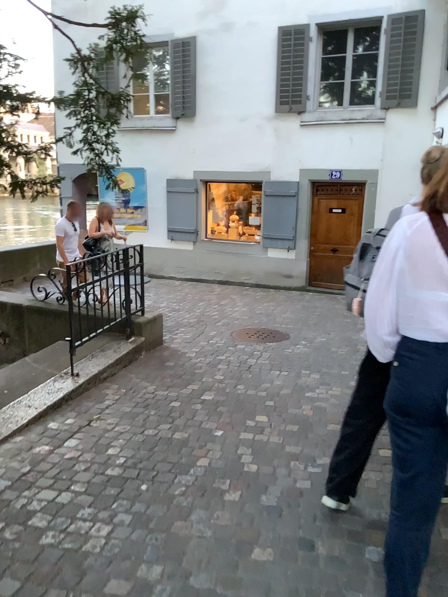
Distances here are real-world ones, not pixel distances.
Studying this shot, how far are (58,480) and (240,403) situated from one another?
4.98ft

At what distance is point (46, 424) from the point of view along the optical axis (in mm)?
3420

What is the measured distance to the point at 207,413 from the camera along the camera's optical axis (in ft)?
12.0

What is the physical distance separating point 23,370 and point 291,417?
2.34 metres

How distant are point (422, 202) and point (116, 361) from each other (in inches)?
145

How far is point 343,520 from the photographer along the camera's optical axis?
2.37m

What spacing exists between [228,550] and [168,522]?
0.35 m

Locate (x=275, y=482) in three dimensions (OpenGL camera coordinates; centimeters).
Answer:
(28, -103, -269)

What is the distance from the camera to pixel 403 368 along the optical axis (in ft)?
4.98

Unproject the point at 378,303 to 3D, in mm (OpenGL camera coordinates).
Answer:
(487, -35, -1564)

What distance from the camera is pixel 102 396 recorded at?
3.96 meters

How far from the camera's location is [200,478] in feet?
9.00

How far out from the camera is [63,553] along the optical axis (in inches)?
84.1

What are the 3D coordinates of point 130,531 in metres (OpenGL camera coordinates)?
(-0.42, -1.10, -2.28)

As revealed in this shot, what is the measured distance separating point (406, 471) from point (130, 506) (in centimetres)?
147

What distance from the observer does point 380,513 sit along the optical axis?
2445mm

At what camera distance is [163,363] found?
4836 mm
